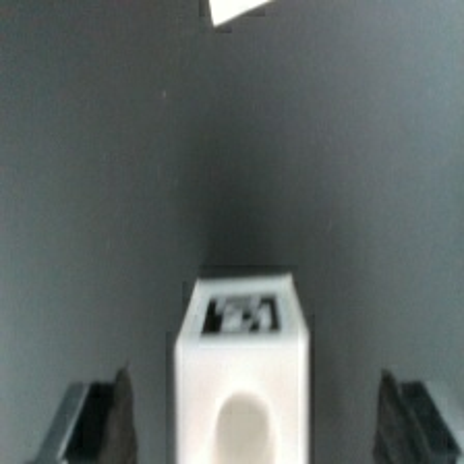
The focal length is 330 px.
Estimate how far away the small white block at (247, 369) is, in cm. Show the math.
Physical size: about 3.2 cm
Opposite edges: (175, 369), (307, 369)
Size in the image = 307 - 175 = 132 px
Depth = focal length * physical size / size in the image = 330 * 3.2 / 132 = 8.0 cm
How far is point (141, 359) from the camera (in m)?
0.109
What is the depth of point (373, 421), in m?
0.108
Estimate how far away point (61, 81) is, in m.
0.103
